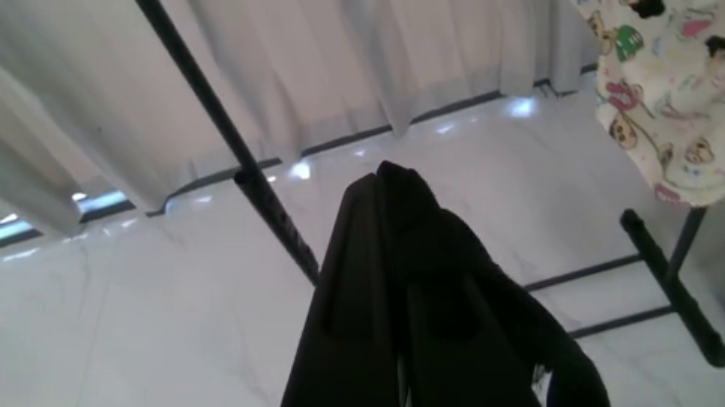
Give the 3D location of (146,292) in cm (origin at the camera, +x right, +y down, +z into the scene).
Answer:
(-70.4, 28.9, 155.5)

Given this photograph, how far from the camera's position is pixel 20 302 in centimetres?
166.8

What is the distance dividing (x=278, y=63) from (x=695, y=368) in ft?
4.291

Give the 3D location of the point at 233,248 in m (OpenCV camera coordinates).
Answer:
(-0.420, 0.146, 1.570)

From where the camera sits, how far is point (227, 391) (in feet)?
4.251

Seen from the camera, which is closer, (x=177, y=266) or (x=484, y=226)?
(x=484, y=226)

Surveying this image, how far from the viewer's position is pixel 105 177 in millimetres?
1591

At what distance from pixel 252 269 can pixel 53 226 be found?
843mm

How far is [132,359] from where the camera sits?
142.5 cm

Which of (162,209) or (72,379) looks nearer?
(72,379)

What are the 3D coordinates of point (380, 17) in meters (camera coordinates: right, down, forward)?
(0.052, -0.546, 1.424)

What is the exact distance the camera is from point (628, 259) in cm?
122.5

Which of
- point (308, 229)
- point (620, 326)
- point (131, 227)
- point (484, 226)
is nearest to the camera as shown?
point (620, 326)

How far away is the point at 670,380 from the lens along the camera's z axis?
105.2 centimetres

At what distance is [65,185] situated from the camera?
5.689ft

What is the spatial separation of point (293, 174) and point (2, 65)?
899mm

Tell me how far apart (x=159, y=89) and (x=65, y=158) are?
469 mm

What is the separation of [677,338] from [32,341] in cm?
185.6

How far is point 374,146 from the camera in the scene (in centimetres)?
168.4

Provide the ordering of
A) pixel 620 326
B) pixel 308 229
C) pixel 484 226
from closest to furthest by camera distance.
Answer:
pixel 620 326, pixel 484 226, pixel 308 229

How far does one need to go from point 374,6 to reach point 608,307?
3.283 feet

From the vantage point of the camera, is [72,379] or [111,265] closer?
[72,379]

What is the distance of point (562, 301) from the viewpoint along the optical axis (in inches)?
47.64
